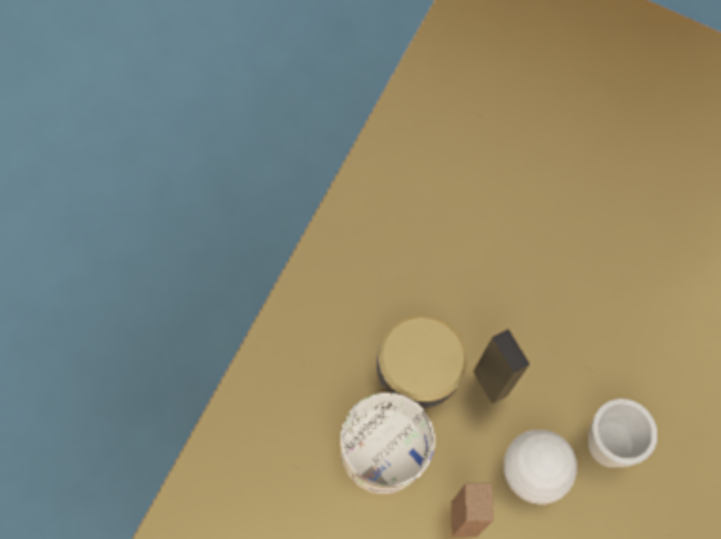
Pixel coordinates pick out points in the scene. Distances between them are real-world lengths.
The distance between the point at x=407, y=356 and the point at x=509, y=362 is 11.2 cm.
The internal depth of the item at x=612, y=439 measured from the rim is 4.2 cm.
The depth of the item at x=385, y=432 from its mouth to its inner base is 4.2 cm.
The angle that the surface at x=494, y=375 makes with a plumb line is 0 deg.
